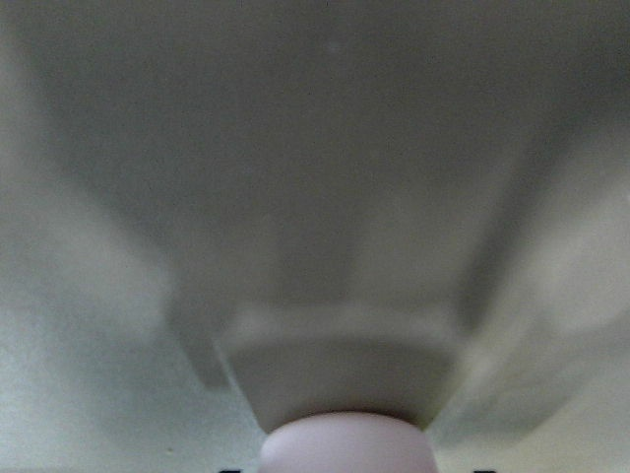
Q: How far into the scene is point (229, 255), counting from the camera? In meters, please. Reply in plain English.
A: Point (229, 255) appears at a camera distance of 0.084 meters.
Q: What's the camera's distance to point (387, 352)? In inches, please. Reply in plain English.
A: From the lens, point (387, 352) is about 4.5 inches away.
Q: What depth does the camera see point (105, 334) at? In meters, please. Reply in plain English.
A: From where the picture was taken, point (105, 334) is about 0.105 meters away.
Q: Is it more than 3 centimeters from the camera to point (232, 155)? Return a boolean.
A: True
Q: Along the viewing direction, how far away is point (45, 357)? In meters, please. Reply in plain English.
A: Relative to the camera, point (45, 357) sits at a depth of 0.114 meters.
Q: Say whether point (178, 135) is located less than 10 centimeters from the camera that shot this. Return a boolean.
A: True
